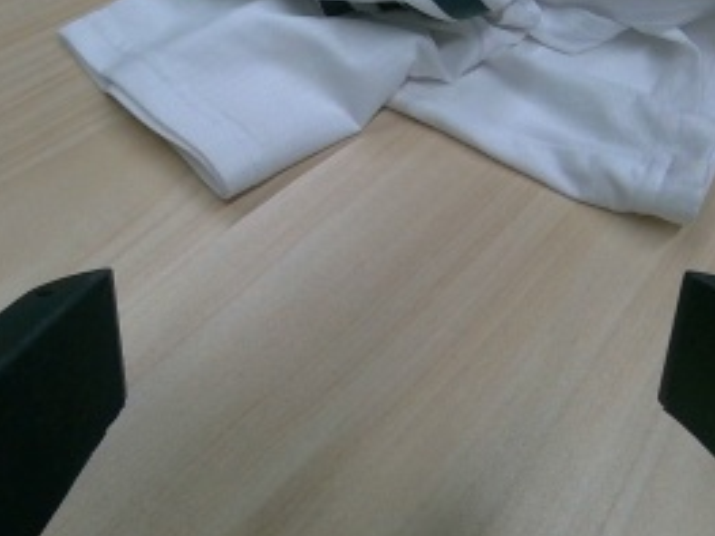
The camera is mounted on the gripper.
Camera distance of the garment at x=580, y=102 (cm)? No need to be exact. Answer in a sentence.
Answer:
From the viewpoint of this photo, the garment at x=580, y=102 is 21 cm away.
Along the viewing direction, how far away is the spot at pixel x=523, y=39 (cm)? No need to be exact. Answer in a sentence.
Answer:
The distance from the camera to the spot at pixel x=523, y=39 is 23 cm.
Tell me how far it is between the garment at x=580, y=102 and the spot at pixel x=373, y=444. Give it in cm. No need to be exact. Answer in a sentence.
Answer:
As the crow flies, the garment at x=580, y=102 to the spot at pixel x=373, y=444 is 14 cm.
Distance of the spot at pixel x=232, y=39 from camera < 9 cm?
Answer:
No.
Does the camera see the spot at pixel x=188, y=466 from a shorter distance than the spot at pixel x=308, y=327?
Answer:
Yes.
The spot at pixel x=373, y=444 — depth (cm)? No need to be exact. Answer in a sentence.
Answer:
Looking through the camera, the spot at pixel x=373, y=444 is about 15 cm away.
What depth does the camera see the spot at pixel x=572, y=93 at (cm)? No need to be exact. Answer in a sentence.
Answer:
Looking through the camera, the spot at pixel x=572, y=93 is about 21 cm away.
